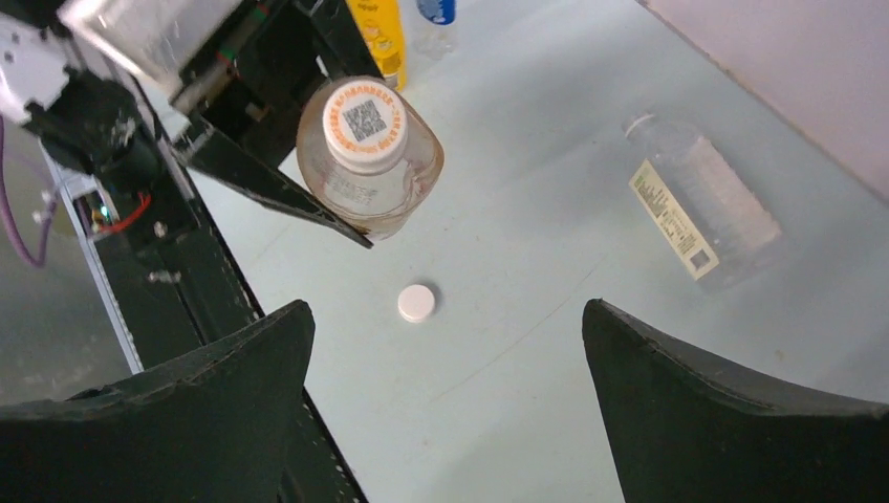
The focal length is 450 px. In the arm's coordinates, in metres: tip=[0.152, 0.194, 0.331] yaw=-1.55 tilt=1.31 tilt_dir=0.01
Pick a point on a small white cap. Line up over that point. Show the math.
Small white cap: at (417, 298)
Where the gripper would land: (442, 407)
Gap right in the picture ~ -0.027 m
Gap up in the picture ~ 0.110 m
Picture right, in the arm's axes = (cos(yaw), sin(yaw)) = (cos(-1.55), sin(-1.55)) = (0.021, -1.000)
Picture up, in the arm's axes = (-sin(yaw), cos(yaw)) = (1.000, 0.021)
Move = gap right * picture right + gap up * picture up = -0.027 * (0.021, -1.000) + 0.110 * (1.000, 0.021) = (0.109, 0.029) m
Goal = tip + move = (0.152, 0.194) + (0.109, 0.029) = (0.261, 0.223) m
Distance to move = sqrt(0.109**2 + 0.029**2) = 0.113 m
Lined up before moving (within 0.02 m)? 0.113 >= 0.02, so no
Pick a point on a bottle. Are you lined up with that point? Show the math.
Bottle: at (368, 147)
Where the gripper would land: (442, 407)
Gap right in the picture ~ -0.026 m
Gap up in the picture ~ 0.051 m
Picture right, in the arm's axes = (cos(yaw), sin(yaw)) = (cos(-1.55), sin(-1.55)) = (0.021, -1.000)
Picture up, in the arm's axes = (-sin(yaw), cos(yaw)) = (1.000, 0.021)
Move = gap right * picture right + gap up * picture up = -0.026 * (0.021, -1.000) + 0.051 * (1.000, 0.021) = (0.050, 0.027) m
Goal = tip + move = (0.152, 0.194) + (0.050, 0.027) = (0.202, 0.221) m
Distance to move = sqrt(0.050**2 + 0.027**2) = 0.057 m
Lined up (within 0.02 m)? 0.057 >= 0.02, so no
